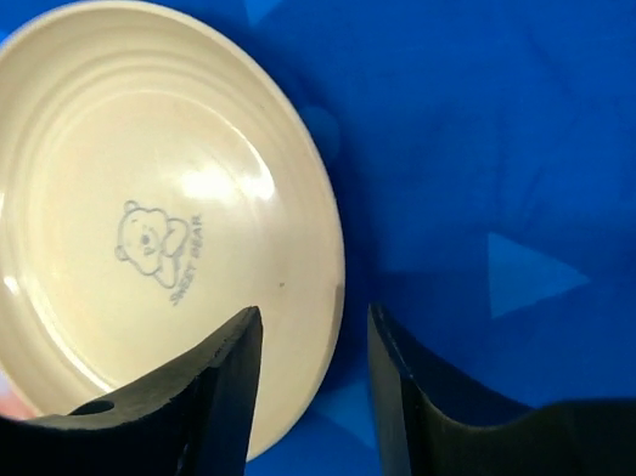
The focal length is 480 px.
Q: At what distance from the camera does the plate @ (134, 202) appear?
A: It's roughly 21.9 cm from the lens.
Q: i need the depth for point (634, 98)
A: Roughly 14.7 cm.
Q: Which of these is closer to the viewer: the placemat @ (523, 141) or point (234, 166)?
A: The placemat @ (523, 141) is the nearer one.
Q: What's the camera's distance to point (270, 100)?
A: It's roughly 17.5 cm from the lens.
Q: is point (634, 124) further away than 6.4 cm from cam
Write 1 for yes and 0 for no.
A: 1
